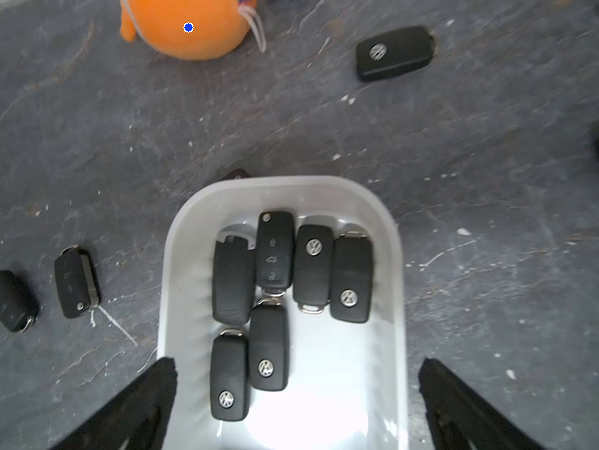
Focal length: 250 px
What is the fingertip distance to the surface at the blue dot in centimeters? ~24.1 centimeters
